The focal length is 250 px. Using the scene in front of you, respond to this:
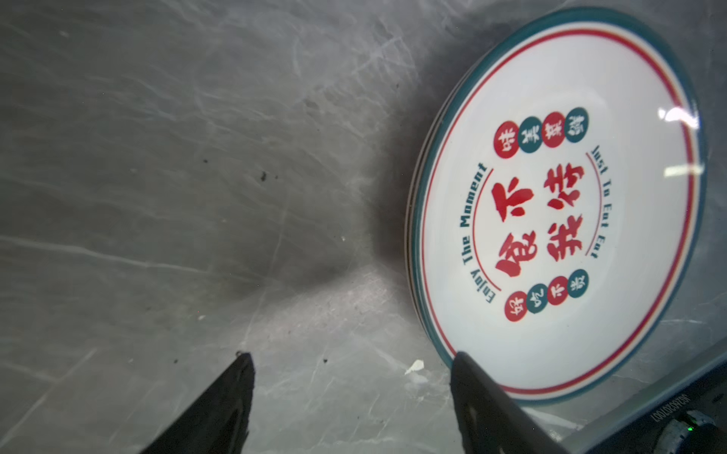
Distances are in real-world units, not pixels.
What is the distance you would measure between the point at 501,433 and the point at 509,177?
4.68 inches

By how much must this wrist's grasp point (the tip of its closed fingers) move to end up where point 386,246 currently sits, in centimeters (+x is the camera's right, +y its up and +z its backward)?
(1.9, 3.8, -5.1)

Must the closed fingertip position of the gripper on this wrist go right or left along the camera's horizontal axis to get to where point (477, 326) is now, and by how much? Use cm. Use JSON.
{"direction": "right", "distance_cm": 7.4}

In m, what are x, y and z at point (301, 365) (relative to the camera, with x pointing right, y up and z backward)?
(-0.030, -0.075, -0.143)

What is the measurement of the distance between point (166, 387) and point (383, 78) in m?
0.183

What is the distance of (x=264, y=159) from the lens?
123 millimetres

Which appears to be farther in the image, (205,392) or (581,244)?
(581,244)

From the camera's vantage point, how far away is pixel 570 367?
162 millimetres

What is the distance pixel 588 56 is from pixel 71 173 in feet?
0.823

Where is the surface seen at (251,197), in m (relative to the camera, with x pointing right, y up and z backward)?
(-0.050, 0.012, -0.124)

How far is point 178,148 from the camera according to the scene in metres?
0.114

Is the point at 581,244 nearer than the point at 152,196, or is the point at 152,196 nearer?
the point at 152,196

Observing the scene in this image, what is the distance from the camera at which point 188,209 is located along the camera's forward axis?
0.390ft

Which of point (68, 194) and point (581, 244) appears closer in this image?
point (68, 194)

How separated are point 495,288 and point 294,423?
0.458 ft

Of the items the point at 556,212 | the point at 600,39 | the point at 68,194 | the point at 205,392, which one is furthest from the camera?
the point at 556,212

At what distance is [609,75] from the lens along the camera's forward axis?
0.140m

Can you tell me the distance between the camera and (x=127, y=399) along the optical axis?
124mm

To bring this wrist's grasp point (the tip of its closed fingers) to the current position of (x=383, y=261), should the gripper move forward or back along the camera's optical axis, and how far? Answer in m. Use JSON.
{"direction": "forward", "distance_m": 0.052}

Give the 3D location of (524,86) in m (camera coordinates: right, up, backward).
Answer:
(0.090, 0.067, -0.134)

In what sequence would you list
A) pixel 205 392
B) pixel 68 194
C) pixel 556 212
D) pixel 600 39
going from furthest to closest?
pixel 556 212 → pixel 600 39 → pixel 68 194 → pixel 205 392

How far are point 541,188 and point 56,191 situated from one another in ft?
0.787

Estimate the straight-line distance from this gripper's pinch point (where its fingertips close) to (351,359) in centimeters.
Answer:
6.1

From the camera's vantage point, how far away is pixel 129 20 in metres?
0.104

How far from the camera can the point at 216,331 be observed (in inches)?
5.11

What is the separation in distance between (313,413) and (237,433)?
0.082m

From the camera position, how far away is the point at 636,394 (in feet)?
0.727
